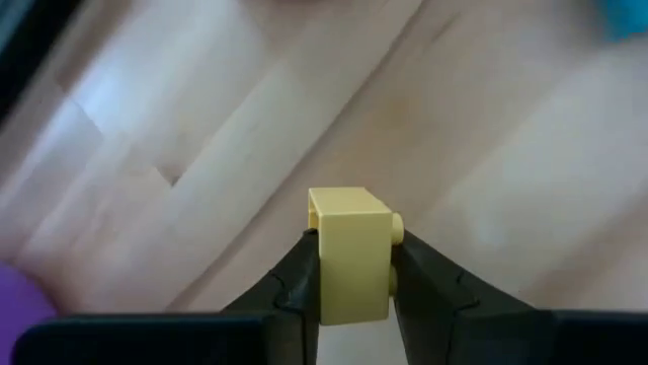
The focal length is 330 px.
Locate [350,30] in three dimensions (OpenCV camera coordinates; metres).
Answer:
(0.009, -0.062, 0.131)

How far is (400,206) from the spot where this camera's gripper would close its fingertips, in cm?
2.9

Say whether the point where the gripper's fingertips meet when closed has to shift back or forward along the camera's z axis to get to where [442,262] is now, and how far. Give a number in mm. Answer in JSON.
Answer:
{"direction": "back", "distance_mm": 30}

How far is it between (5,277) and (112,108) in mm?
95

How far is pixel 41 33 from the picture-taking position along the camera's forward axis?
0.158 metres

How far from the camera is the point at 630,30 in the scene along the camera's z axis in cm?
10.5

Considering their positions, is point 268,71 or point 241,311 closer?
point 241,311

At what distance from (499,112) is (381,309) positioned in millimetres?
83

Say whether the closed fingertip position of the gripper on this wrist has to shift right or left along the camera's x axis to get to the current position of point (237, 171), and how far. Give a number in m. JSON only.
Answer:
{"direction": "left", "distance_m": 0.049}

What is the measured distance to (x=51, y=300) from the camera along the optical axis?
167 mm

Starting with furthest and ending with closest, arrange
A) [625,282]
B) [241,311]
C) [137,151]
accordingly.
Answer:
[137,151] > [625,282] > [241,311]

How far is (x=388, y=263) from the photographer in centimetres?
8.9

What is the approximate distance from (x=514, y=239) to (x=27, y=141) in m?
0.236

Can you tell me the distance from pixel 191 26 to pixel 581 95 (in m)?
0.159

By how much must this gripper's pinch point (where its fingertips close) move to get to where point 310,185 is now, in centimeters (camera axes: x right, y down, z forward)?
(-1.7, -1.9, 2.7)

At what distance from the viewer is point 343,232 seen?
0.086 m

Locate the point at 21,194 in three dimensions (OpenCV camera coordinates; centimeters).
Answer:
(-16.3, 0.5, 17.3)

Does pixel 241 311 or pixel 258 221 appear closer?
pixel 241 311

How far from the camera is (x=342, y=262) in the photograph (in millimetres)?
87

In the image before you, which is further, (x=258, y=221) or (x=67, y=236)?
(x=67, y=236)

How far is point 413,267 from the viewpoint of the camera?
3.11 inches

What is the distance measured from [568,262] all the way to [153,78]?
0.617ft

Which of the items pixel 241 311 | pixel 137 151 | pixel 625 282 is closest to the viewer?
pixel 241 311

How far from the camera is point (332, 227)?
0.280ft

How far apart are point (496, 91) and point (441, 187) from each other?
4.0cm

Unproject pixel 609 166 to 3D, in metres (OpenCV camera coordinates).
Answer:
(0.098, -0.006, 0.112)

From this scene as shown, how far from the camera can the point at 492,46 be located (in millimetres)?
119
